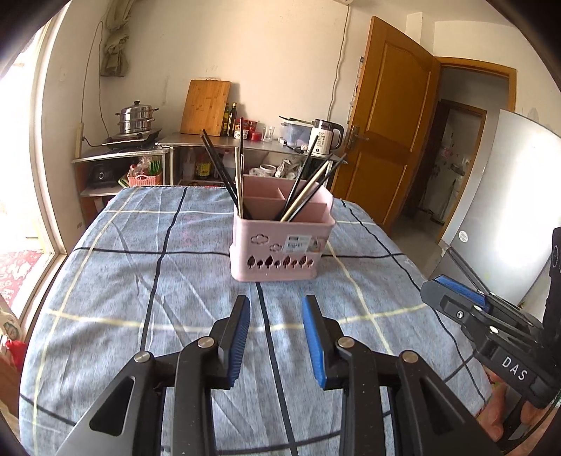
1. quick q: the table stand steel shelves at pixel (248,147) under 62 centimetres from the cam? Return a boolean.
False
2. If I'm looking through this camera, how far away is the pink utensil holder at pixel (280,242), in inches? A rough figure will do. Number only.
12
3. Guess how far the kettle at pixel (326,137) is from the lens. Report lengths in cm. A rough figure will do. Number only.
119
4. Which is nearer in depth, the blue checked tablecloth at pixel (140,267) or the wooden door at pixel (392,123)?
blue checked tablecloth
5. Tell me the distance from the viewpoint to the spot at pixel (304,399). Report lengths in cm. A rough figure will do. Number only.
20
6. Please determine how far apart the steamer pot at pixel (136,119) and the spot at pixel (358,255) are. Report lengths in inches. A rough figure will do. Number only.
56
